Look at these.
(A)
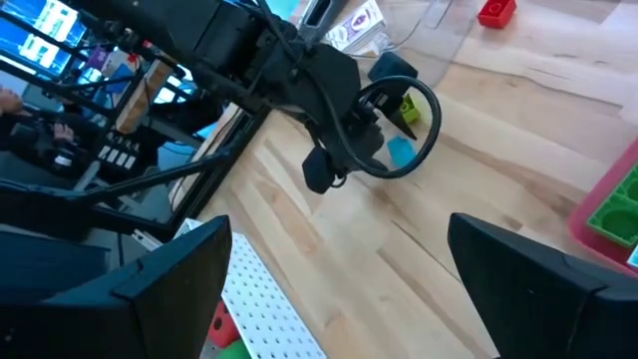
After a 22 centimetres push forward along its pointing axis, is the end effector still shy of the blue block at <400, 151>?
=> yep
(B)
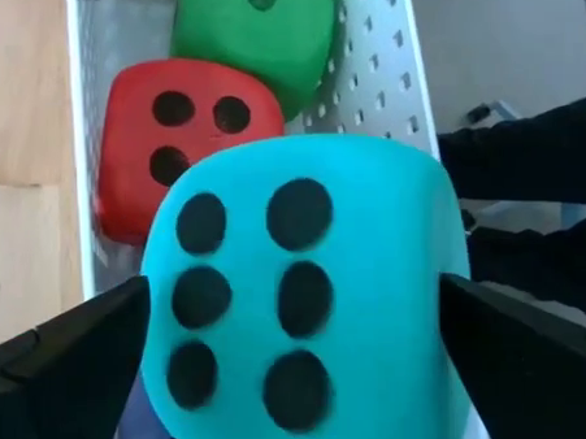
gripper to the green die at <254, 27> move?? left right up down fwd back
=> left: 1.2 centimetres, then up: 7.3 centimetres, then forward: 12.6 centimetres
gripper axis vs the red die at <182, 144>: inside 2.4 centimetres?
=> nope
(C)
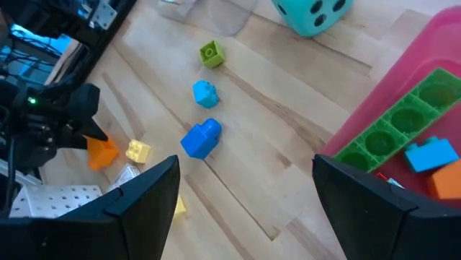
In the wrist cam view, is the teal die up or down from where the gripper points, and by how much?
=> up: 8.5 centimetres
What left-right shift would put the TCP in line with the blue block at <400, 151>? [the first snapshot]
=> right: 9.7 centimetres
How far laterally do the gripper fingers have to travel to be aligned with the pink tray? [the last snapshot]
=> right: 19.5 centimetres
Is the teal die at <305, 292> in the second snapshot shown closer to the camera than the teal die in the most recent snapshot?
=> yep
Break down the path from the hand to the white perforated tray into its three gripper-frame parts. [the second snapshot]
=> right: 5.3 centimetres, then up: 5.3 centimetres, then forward: 10.6 centimetres
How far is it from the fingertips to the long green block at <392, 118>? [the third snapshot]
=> ~18.5 centimetres
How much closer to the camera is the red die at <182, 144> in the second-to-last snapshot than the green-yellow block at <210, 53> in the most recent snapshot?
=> 19.8 centimetres
